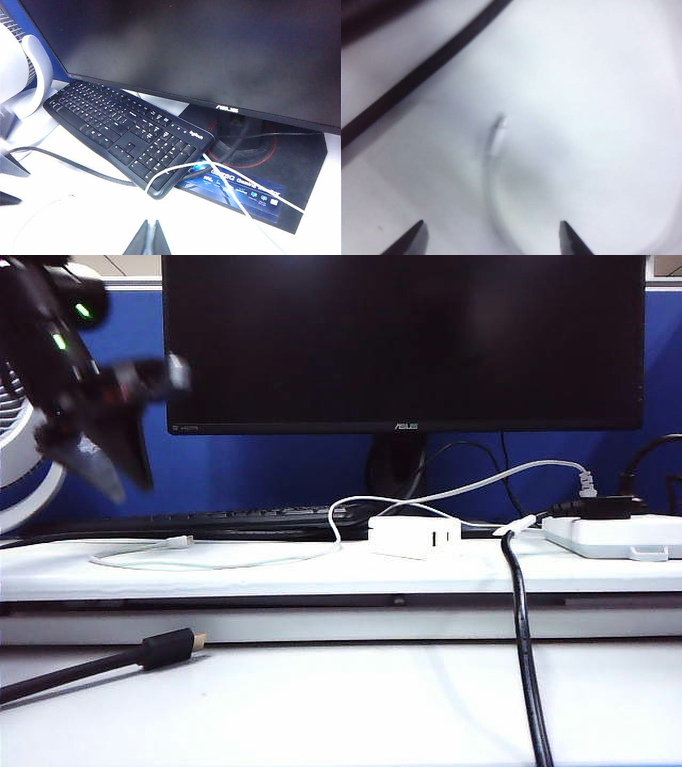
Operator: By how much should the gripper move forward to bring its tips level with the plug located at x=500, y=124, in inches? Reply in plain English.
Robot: The plug located at x=500, y=124 is 3.0 in ahead.
